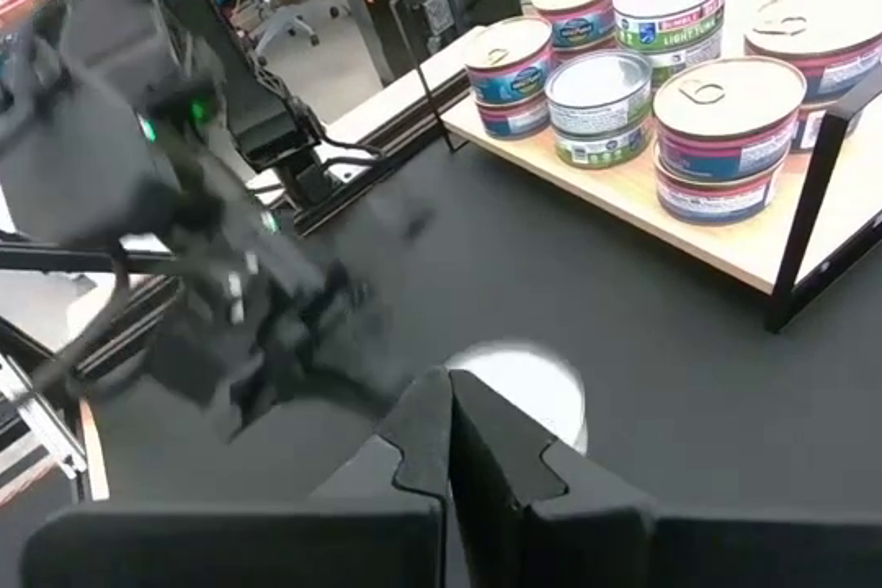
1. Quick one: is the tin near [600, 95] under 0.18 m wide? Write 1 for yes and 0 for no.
1
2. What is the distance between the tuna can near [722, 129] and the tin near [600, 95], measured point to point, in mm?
113 mm
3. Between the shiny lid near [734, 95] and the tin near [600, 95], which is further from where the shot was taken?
The tin
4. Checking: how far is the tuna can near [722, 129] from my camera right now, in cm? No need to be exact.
33 cm
